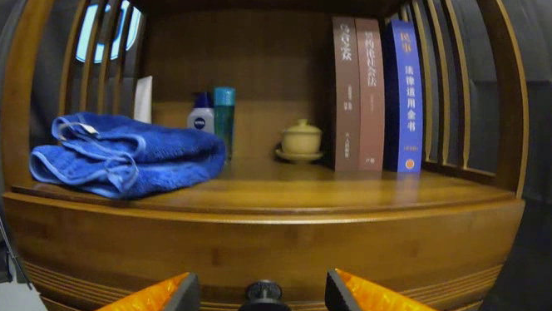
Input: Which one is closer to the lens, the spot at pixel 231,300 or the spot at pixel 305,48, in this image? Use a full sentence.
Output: Of the spot at pixel 231,300 and the spot at pixel 305,48, the lower depth value goes to the spot at pixel 231,300.
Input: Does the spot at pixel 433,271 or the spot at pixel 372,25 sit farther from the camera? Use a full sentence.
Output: Between the spot at pixel 433,271 and the spot at pixel 372,25, the one lying at greater depth is the spot at pixel 372,25.
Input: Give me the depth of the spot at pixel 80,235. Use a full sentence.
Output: The z-distance from the camera to the spot at pixel 80,235 is 17.9 centimetres.
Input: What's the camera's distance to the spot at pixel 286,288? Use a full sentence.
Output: From the lens, the spot at pixel 286,288 is about 18.9 centimetres away.
